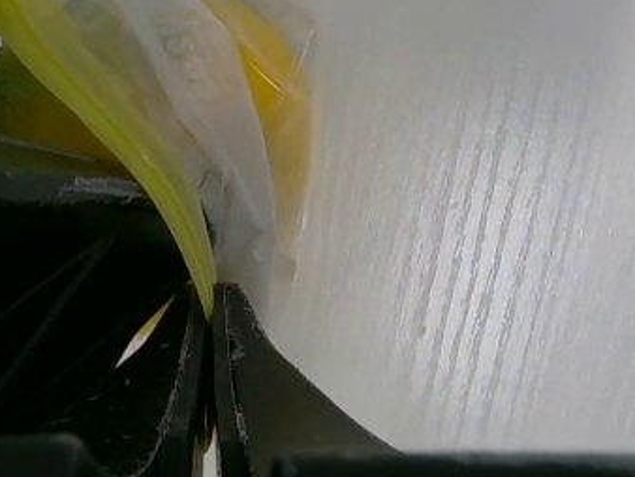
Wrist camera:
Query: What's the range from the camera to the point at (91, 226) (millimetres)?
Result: 108 mm
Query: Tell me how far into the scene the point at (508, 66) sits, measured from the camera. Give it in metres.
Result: 0.188 m
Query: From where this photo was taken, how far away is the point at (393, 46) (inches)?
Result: 7.4 in
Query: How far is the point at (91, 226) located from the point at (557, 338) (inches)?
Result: 5.4 in
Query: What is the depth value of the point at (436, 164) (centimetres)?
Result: 19.3 cm
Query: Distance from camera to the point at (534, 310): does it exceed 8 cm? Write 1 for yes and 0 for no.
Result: 1
